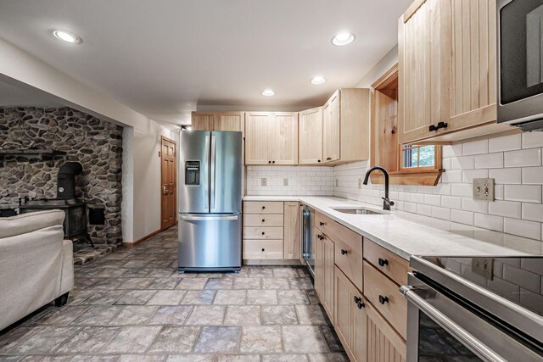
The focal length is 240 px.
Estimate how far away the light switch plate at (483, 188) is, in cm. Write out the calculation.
Edges: (483, 177), (483, 200)
True span ≈ 11.9 cm
Span in the image = 200 - 177 = 23 px
Distance = focal length × true span / span in the image = 240 × 11.9 / 23 = 124.2 cm
